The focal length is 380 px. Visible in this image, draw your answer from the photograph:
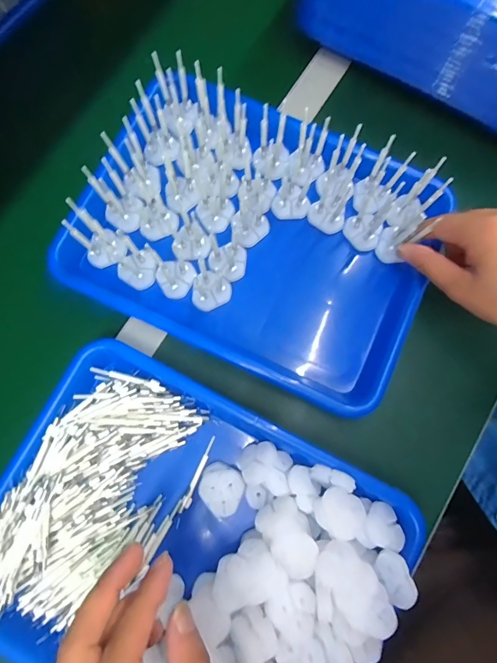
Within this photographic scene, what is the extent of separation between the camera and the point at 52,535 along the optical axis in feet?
1.01

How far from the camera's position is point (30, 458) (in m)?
0.32

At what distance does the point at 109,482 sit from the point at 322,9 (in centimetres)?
48.4

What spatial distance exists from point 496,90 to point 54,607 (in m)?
0.59

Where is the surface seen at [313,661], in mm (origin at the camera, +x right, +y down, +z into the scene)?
(47, 239, 274)

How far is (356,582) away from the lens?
0.926ft

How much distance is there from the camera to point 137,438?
326mm

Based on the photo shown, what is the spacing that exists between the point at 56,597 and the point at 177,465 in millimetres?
132

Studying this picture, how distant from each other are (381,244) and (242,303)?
0.15 metres

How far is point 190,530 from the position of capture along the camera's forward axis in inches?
12.78

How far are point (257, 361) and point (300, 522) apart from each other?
0.14 meters

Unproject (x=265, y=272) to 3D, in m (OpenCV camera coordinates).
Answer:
(0.018, -0.061, 0.387)

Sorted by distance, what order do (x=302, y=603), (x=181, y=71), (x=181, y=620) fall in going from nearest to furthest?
(x=181, y=620) → (x=302, y=603) → (x=181, y=71)

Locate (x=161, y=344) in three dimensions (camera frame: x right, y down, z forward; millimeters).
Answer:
(-85, 13, 368)

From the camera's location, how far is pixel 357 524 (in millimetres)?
302

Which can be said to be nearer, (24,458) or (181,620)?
(181,620)

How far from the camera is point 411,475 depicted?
353mm

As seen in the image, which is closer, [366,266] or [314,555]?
[314,555]

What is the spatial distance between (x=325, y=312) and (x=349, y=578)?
23.2 cm

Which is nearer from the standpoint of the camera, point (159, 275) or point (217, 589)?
point (217, 589)

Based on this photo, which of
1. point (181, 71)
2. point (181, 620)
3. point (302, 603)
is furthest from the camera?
point (181, 71)

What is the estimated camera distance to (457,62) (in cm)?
35.0

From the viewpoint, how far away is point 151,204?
366mm
